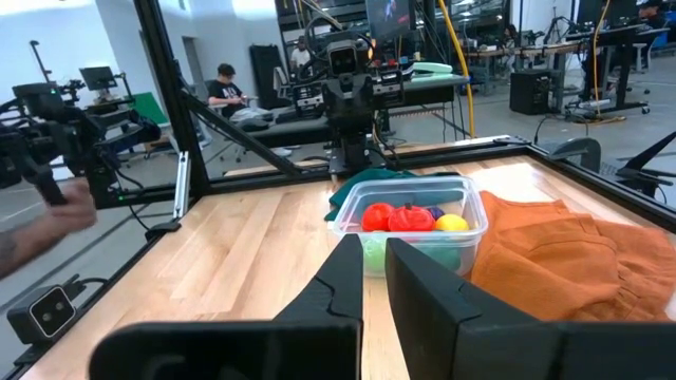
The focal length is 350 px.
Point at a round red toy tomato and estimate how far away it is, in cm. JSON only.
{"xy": [412, 220], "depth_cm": 41.8}
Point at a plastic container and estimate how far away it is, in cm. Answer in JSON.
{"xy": [449, 193], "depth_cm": 50.3}
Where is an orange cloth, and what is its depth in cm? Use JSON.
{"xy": [578, 268], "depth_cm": 31.2}
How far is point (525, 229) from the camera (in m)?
0.42
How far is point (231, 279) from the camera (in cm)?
45.4
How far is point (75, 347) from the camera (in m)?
0.37
